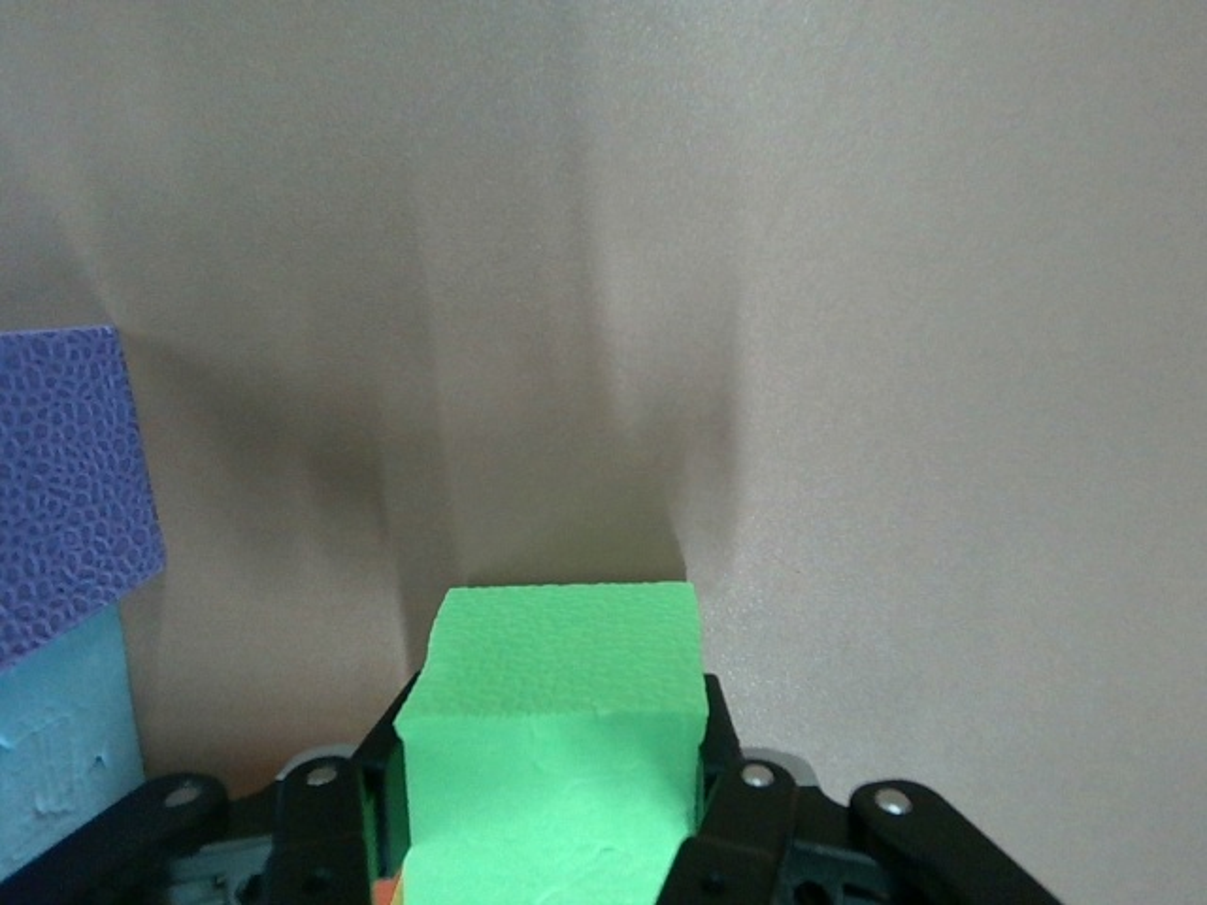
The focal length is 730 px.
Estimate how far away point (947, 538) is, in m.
0.181
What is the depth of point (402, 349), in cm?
17.1
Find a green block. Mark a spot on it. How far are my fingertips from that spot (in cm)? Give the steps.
Where the fingertips would meet: at (563, 736), depth ≈ 16.4 cm
Green block: at (549, 728), depth ≈ 12.4 cm
Forward = object depth - fingertip depth = 12.4 - 16.4 = -4.0 cm
Right of the fingertips ≈ 0.0 cm
Down from the fingertips ≈ -1.7 cm
Total distance = √(forward² + right² + down²) = √((-4.0)² + 0.0² + (-1.7)²) = 4.3 cm
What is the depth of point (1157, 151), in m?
0.163
